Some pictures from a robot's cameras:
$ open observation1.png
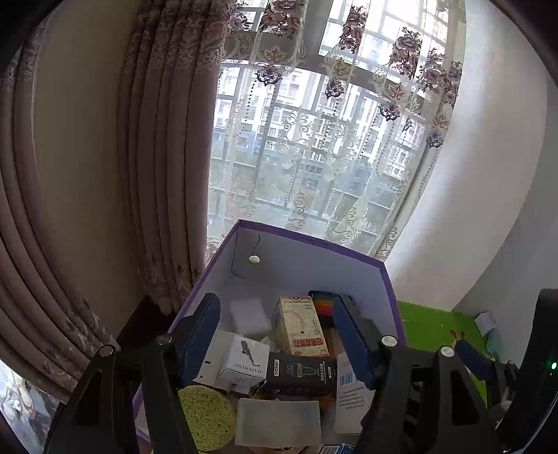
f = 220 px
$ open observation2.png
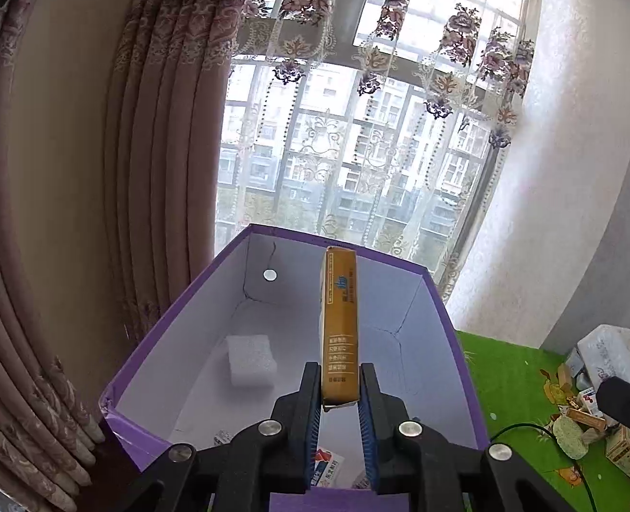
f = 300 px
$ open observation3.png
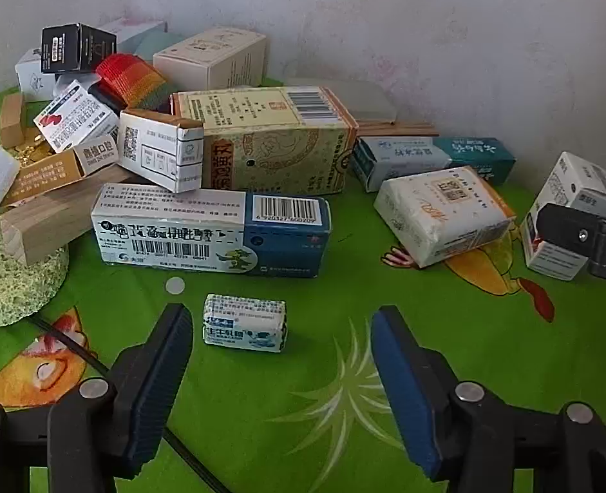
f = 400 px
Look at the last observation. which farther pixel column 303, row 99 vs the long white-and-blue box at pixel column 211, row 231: pixel column 303, row 99
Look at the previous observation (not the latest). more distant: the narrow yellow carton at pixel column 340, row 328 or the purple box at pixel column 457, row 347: the purple box
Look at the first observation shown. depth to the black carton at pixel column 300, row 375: 18.7 centimetres
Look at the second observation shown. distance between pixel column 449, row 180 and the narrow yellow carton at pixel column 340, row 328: 70.9 centimetres
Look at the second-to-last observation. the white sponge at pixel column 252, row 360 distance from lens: 27.8 centimetres
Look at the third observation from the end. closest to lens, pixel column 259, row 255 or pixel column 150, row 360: pixel column 150, row 360
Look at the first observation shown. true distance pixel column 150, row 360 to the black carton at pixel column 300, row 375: 17.2 centimetres
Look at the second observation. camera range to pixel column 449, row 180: 69.1 centimetres
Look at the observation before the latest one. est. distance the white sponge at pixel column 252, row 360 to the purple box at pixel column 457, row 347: 19.7 centimetres
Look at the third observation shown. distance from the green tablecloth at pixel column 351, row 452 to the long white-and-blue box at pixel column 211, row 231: 11.1 centimetres
